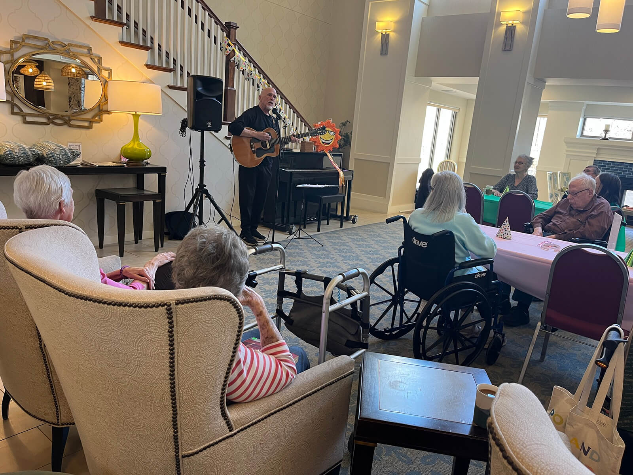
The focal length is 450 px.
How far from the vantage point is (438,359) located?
8.34 feet

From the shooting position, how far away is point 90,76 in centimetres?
414

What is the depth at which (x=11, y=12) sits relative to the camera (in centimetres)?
361

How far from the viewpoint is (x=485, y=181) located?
681 centimetres

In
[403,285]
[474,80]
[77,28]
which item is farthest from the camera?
[474,80]

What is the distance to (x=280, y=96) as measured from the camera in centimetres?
596

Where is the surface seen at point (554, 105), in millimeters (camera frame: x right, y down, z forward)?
(4612, -2554, 8828)

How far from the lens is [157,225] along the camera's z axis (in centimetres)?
441

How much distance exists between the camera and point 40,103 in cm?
394

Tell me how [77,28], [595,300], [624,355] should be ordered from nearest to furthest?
[624,355] → [595,300] → [77,28]

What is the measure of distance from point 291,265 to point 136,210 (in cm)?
163

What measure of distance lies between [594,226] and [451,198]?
169 centimetres

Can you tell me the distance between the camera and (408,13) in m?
7.00

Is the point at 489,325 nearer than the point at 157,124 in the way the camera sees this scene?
Yes

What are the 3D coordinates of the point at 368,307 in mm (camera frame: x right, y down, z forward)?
(242, 329, 2133)

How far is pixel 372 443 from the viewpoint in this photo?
1.32 metres

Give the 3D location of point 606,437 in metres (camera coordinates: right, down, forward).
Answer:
(0.74, 0.51, 1.16)

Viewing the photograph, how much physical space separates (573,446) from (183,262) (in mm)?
1153

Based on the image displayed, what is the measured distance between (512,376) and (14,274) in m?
2.49

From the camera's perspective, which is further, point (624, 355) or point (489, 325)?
point (489, 325)

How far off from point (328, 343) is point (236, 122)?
2.98 metres

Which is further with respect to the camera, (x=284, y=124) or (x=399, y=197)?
(x=399, y=197)

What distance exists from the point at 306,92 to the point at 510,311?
6.01 m
